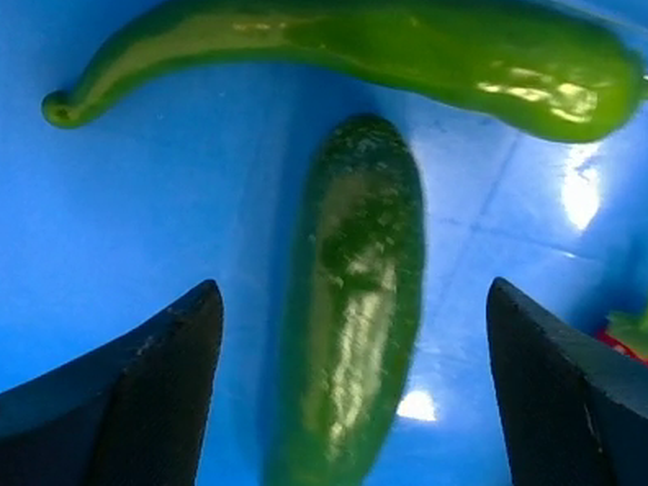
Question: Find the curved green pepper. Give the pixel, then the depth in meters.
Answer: (372, 40), 0.156 metres

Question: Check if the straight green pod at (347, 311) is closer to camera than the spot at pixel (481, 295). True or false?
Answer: true

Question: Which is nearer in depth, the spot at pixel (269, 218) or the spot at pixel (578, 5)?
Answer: The spot at pixel (578, 5), it seems.

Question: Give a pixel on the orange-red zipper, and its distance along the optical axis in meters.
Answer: I don't see any orange-red zipper in this image.

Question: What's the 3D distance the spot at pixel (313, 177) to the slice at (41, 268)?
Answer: I'd need a view that shows the slice, and this one doesn't.

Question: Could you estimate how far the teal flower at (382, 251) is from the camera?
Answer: I can't spot any teal flower.

